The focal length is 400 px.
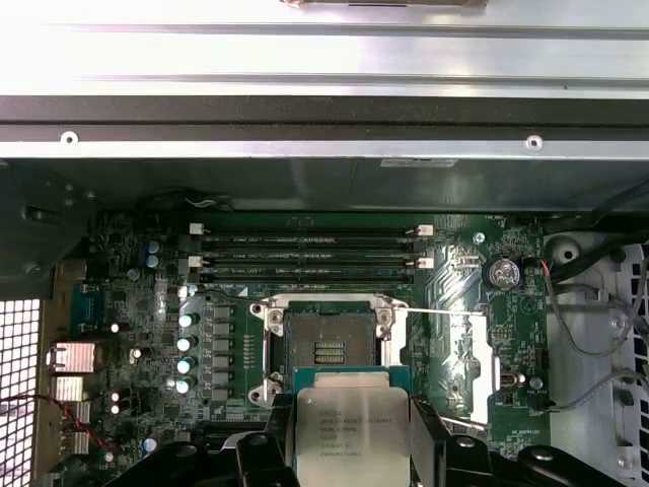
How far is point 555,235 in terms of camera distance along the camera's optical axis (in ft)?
0.936

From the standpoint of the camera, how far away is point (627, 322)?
266 mm

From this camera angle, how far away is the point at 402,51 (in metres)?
0.297

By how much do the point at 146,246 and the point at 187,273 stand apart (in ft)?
0.110

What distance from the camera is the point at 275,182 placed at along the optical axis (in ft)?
0.648

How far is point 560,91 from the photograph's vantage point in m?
0.296

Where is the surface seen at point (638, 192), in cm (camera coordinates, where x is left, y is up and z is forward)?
(-14.9, 2.7, 18.7)

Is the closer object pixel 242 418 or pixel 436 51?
pixel 242 418

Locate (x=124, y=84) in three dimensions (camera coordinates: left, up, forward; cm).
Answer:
(14.8, 12.2, 29.5)

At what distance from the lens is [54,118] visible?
117 millimetres

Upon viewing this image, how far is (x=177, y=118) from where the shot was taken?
0.117 m

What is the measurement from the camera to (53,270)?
233 mm

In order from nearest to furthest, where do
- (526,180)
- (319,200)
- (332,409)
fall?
(332,409)
(526,180)
(319,200)

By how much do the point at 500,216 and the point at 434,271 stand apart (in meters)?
0.058

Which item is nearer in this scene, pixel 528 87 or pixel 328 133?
pixel 328 133

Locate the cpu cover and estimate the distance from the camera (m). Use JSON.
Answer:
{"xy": [452, 359], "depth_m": 0.260}

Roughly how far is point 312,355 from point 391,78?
0.206 meters

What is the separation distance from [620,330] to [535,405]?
0.085 meters
